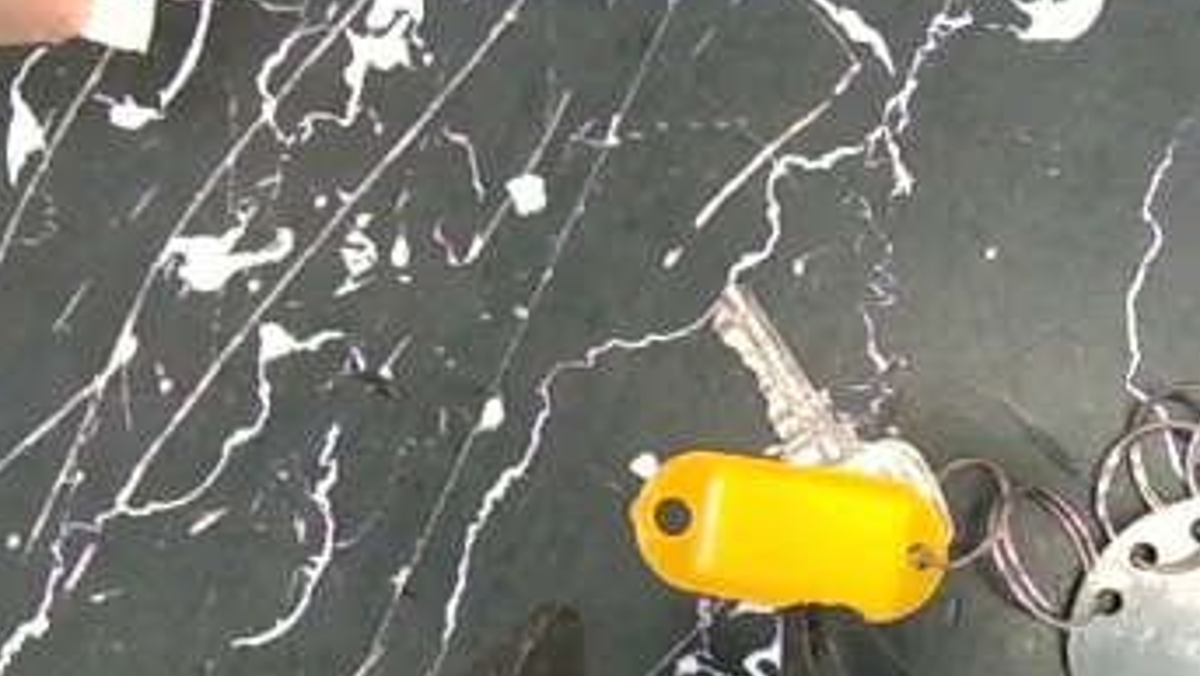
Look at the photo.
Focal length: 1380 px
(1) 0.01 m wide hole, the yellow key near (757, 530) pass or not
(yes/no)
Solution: No.
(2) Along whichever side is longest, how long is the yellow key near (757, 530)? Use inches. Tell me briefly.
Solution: From one end to the other, the yellow key near (757, 530) is roughly 1.9 in.
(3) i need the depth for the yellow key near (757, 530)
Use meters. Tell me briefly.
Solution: The yellow key near (757, 530) is at a depth of 0.211 m.
